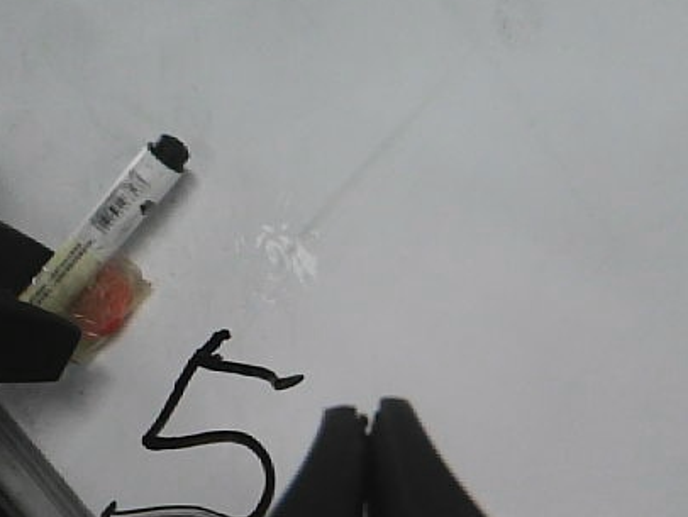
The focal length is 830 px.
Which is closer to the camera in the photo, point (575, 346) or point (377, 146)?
point (575, 346)

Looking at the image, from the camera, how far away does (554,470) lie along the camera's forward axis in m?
0.244

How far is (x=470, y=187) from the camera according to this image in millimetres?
272

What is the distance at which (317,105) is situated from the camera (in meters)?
0.303

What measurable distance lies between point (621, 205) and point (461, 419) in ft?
0.269

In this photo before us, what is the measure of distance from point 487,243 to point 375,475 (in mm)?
181

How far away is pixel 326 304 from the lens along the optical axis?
0.939ft

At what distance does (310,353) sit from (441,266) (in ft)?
0.179

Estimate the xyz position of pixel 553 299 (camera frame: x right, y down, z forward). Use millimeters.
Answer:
(64, 12, 253)

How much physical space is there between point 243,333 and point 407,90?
104mm

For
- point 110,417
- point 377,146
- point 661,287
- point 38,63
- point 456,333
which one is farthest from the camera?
point 38,63

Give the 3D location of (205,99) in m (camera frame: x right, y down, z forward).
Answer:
(-0.054, -0.062, 0.325)

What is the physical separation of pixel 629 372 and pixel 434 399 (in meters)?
0.060

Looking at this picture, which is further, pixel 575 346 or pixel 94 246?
pixel 94 246

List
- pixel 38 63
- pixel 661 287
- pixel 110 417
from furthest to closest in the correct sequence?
pixel 38 63, pixel 110 417, pixel 661 287

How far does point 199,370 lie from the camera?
0.303m

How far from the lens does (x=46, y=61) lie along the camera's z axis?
364 mm

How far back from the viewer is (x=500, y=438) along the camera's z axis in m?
0.252

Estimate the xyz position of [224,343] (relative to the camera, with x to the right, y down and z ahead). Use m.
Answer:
(-0.043, 0.030, 0.301)

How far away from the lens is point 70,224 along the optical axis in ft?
1.118

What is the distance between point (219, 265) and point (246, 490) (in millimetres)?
80

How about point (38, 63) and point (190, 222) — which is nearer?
point (190, 222)

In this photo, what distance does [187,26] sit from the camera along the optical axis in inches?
13.20
